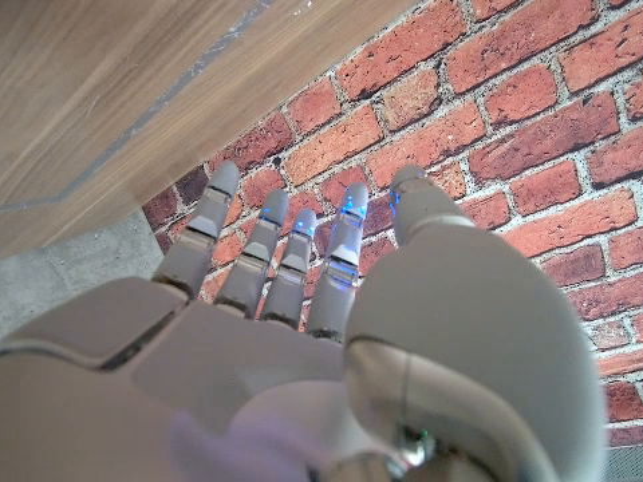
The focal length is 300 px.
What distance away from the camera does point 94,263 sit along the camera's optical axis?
61.4 cm

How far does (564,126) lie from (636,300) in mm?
293

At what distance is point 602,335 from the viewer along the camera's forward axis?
538 millimetres

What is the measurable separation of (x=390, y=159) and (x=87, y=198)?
19.11 inches

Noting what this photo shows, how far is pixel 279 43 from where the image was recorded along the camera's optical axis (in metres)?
0.331

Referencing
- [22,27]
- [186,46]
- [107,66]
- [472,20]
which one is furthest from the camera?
[472,20]

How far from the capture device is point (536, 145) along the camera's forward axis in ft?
1.549

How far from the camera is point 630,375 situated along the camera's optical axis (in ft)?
1.837

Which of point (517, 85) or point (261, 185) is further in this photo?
point (261, 185)

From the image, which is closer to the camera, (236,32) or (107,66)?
(107,66)

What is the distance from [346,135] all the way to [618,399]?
0.661 m

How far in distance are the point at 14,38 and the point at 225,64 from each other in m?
0.179

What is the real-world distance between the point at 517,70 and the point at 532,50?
0.026m

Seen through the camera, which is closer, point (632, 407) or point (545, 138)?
point (545, 138)

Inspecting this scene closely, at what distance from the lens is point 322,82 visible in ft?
1.669

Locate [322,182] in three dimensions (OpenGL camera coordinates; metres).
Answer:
(-0.001, 0.100, -0.559)

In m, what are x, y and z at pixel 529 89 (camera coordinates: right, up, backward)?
(0.297, 0.201, -0.454)

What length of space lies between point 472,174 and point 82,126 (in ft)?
1.708

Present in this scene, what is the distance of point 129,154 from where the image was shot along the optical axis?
1.237ft

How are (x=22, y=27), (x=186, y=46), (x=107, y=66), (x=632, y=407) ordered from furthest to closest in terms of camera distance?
(x=632, y=407), (x=186, y=46), (x=107, y=66), (x=22, y=27)

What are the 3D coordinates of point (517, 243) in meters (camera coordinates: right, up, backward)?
(0.325, -0.004, -0.518)

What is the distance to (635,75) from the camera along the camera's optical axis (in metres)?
0.428

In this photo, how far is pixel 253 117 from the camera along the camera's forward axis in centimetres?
51.4
